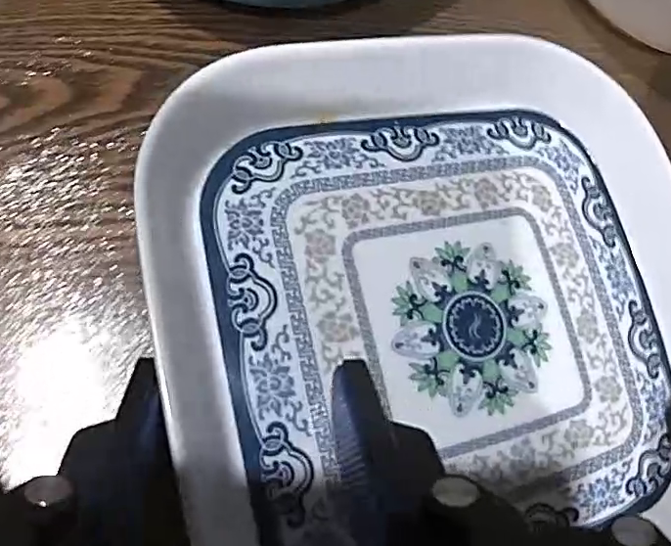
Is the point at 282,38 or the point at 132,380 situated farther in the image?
the point at 282,38

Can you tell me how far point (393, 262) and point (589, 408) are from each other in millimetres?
65

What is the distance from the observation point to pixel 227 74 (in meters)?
0.140

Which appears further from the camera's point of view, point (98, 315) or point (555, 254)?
point (555, 254)

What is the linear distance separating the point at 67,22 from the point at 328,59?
0.264 feet

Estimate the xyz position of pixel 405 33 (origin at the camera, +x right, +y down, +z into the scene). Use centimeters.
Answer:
(2.3, -7.4, 17.6)

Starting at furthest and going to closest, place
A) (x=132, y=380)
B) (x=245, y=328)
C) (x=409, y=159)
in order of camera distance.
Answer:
1. (x=409, y=159)
2. (x=245, y=328)
3. (x=132, y=380)

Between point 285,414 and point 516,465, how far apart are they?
58mm

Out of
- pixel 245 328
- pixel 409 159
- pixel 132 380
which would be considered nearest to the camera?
pixel 132 380

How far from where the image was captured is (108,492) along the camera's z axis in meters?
0.082

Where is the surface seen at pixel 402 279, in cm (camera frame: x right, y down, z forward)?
(1.7, 0.2, 14.7)

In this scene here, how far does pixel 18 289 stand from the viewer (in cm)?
12.5

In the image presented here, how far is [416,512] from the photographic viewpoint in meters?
0.083

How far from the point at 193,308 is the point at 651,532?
102mm

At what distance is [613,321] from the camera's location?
6.13 inches

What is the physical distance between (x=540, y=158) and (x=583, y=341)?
0.181ft

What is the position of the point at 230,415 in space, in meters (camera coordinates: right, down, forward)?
(-0.022, 0.031, 0.126)

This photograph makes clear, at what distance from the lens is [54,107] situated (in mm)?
143

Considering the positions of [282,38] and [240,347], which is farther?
[282,38]

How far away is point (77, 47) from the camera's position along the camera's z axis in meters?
0.151

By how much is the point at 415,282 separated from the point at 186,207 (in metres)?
0.059

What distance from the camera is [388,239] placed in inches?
5.89

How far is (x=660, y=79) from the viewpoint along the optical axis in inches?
7.73
